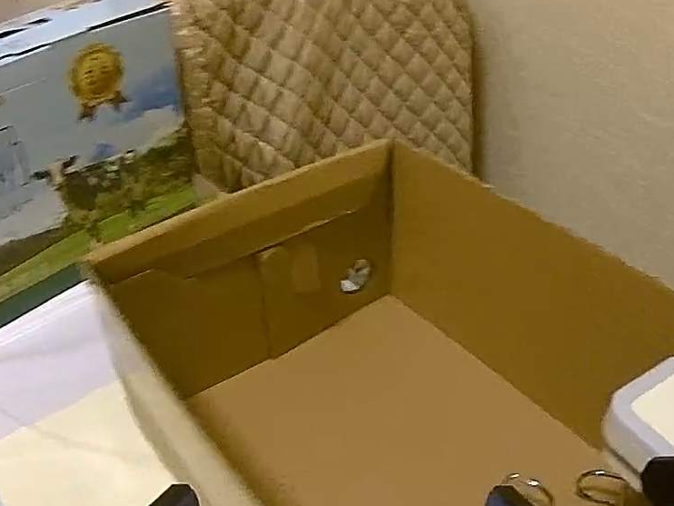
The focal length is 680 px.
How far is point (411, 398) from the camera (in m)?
0.426
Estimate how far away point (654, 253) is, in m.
0.815
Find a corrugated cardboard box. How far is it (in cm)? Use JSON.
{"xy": [348, 345], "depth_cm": 46.1}
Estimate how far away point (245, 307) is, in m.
0.413
